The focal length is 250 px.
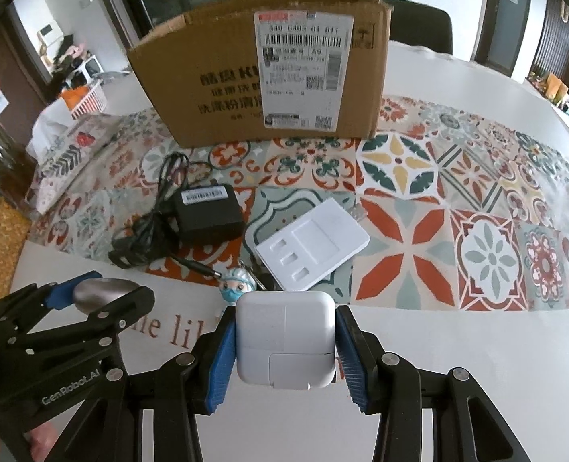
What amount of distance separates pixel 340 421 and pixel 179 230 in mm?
185

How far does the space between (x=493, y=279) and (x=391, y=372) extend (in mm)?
181

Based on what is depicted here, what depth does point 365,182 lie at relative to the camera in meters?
0.222

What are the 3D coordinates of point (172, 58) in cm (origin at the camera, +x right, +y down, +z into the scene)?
(-9.7, -15.3, 16.1)

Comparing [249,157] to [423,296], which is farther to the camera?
[249,157]

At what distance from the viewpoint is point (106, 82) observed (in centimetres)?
120.3

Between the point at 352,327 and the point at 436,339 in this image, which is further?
the point at 436,339

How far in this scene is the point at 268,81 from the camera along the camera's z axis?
0.626 ft

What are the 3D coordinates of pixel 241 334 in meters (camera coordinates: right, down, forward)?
(-0.018, 0.043, 0.095)

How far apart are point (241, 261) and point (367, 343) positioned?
13.9 cm

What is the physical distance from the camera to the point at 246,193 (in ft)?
0.769

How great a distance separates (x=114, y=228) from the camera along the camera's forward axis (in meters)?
0.244

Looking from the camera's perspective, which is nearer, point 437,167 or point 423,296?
point 423,296

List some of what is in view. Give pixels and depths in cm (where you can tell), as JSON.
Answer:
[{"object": "case", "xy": [100, 290], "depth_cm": 13.3}, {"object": "black power brick", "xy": [207, 213], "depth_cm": 18.6}, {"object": "white flat adapter", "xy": [309, 246], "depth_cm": 18.1}, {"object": "white shipping label", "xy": [303, 65], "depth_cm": 17.5}, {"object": "folded patterned cloth", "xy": [78, 153]}, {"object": "white square charger", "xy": [285, 340], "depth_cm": 9.2}]

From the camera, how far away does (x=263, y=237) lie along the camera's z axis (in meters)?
0.209

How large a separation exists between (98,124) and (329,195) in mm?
418

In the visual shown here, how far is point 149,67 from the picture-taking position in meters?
0.164

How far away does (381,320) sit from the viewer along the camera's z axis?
16.3cm
